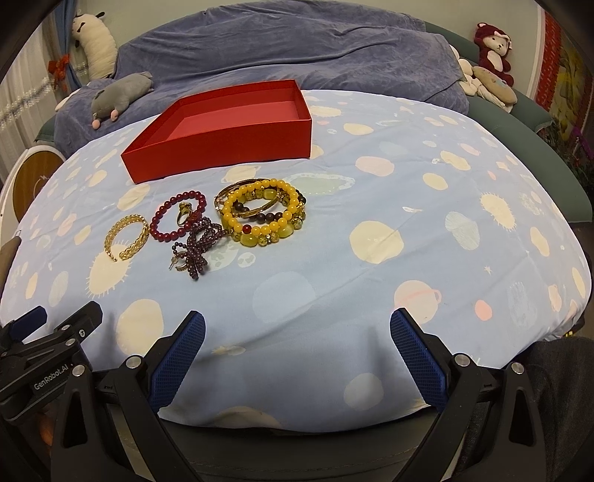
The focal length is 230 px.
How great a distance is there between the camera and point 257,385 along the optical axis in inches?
4.64

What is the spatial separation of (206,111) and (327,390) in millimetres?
496

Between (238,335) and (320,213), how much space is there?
12.2 cm

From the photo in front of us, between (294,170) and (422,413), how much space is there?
9.76 inches

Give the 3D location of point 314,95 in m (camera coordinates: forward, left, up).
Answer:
(0.422, -0.035, 0.338)

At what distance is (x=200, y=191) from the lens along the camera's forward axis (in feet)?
0.74

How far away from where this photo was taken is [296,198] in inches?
7.36

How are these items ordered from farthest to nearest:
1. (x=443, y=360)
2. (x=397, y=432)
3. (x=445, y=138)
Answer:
(x=445, y=138)
(x=397, y=432)
(x=443, y=360)

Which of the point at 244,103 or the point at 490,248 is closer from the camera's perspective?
the point at 490,248

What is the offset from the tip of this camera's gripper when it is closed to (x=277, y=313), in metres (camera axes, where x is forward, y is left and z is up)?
(0.017, 0.015, -0.006)

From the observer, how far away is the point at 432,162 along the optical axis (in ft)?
0.85

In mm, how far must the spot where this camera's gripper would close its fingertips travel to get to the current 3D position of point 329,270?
47

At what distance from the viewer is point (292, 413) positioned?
10.8cm

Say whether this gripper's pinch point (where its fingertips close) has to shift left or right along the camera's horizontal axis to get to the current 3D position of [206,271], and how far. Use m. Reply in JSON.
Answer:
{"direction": "left", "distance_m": 0.072}

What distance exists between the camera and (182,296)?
0.15 meters

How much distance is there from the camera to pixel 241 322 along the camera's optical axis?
0.469 ft

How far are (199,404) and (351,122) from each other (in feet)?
1.30

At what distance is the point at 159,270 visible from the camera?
16.8 cm

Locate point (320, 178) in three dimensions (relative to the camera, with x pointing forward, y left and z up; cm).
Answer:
(23.1, -2.3, 7.4)

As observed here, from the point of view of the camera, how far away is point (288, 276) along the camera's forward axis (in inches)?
6.44

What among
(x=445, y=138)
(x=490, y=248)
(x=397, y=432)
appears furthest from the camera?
(x=445, y=138)

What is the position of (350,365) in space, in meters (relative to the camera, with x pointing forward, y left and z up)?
(0.124, -0.031, -0.070)

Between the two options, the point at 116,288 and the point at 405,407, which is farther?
the point at 116,288

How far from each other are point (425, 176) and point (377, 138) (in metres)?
0.10

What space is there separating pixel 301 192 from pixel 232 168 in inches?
3.63

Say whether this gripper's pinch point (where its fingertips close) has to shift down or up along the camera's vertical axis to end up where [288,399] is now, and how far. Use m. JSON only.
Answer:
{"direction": "down", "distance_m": 0.050}

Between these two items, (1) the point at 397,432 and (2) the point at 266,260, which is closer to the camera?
(1) the point at 397,432
